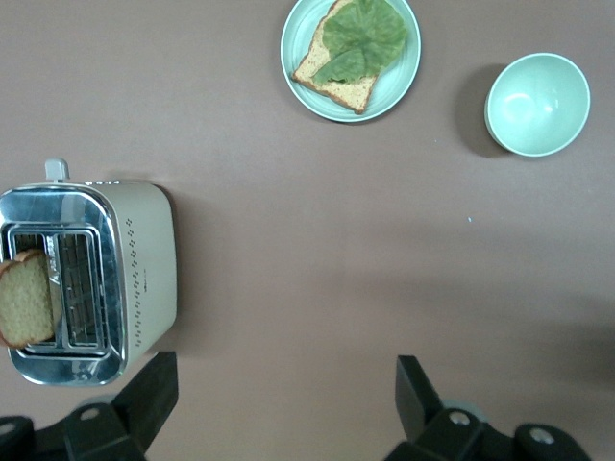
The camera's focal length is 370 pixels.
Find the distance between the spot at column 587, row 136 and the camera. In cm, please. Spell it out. fifty-six centimetres
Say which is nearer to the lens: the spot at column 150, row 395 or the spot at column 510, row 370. the spot at column 150, row 395
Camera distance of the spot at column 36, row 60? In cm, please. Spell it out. fifty-eight centimetres
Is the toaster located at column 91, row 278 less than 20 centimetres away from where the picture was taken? no
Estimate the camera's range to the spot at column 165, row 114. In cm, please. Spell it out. fifty-eight centimetres
